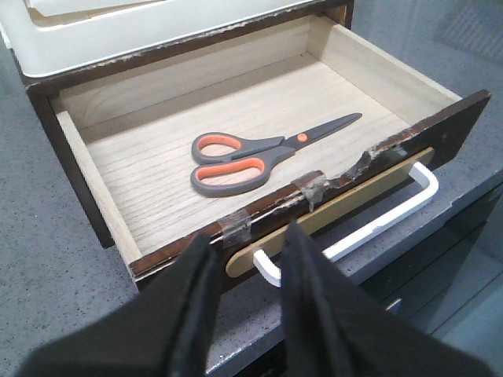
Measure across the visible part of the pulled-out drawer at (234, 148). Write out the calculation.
Physical size ~ 31.9 cm
Endpoints: (91, 191), (441, 86)
Size in pixels = sqrt((441 - 91)**2 + (191 - 86)**2) = 365 px
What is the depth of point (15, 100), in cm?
70.4
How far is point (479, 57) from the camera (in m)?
0.71
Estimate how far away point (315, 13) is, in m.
0.46
